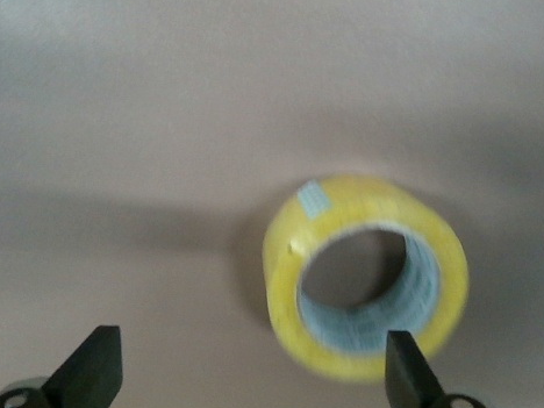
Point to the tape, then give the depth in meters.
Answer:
[366, 277], 0.289 meters

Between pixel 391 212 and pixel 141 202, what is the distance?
0.468 feet

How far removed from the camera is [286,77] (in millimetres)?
252

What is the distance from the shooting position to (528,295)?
302 mm

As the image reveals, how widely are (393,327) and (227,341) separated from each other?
0.347ft

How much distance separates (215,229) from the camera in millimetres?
274

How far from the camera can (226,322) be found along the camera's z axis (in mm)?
292

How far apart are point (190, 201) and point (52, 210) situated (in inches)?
3.12

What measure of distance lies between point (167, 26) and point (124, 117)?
0.056 meters

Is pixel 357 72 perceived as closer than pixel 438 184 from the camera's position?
Yes

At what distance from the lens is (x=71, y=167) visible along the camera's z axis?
0.258 meters

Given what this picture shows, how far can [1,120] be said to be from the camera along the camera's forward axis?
0.248 m

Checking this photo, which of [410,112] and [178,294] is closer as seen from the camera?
[410,112]

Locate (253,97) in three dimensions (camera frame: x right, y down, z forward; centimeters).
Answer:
(-1.0, -6.1, 25.4)

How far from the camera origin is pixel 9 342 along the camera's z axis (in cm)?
28.6

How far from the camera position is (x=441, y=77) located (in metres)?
0.257

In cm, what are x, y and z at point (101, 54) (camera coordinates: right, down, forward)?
(-9.2, -8.1, 24.2)

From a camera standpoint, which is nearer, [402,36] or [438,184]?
[402,36]
